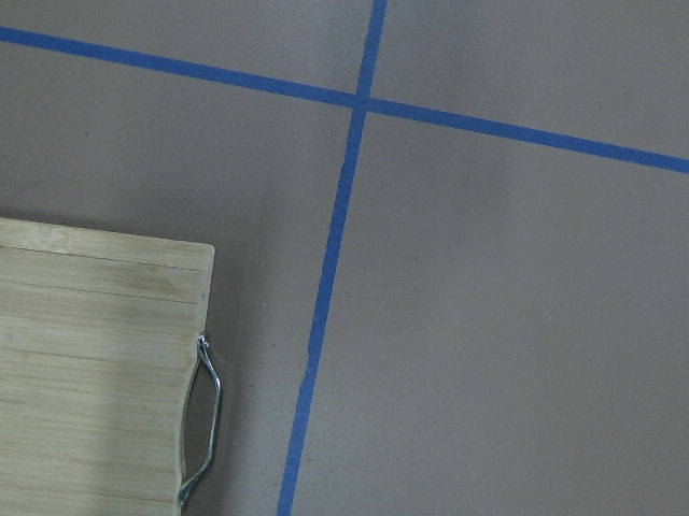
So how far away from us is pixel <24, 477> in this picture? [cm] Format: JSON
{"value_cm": 33.0}

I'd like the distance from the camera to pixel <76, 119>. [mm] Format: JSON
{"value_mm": 352}

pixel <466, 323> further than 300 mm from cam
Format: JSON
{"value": true}

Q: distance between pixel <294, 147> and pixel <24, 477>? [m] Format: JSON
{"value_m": 0.290}

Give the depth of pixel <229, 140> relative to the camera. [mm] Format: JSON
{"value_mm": 356}

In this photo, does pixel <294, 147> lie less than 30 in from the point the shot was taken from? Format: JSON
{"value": true}

